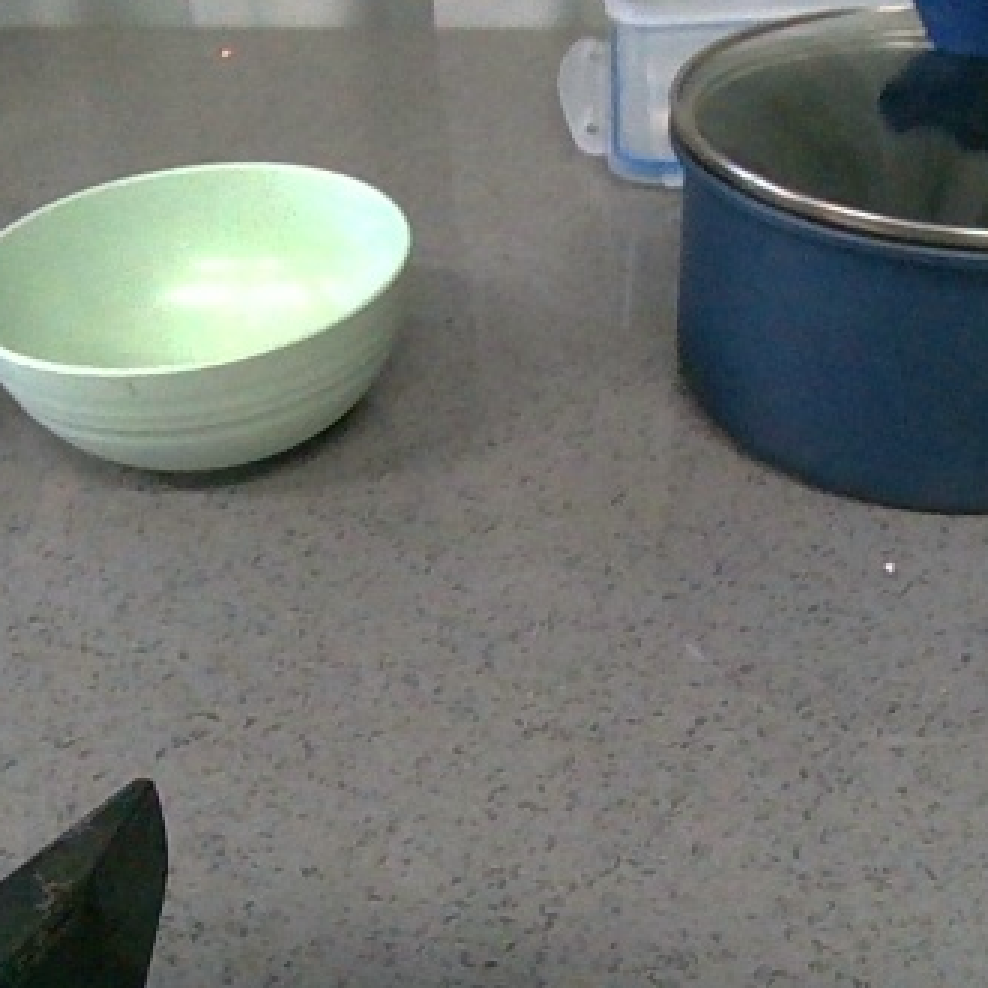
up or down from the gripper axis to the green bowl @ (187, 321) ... Down.
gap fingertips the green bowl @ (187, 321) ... 34.5 cm.
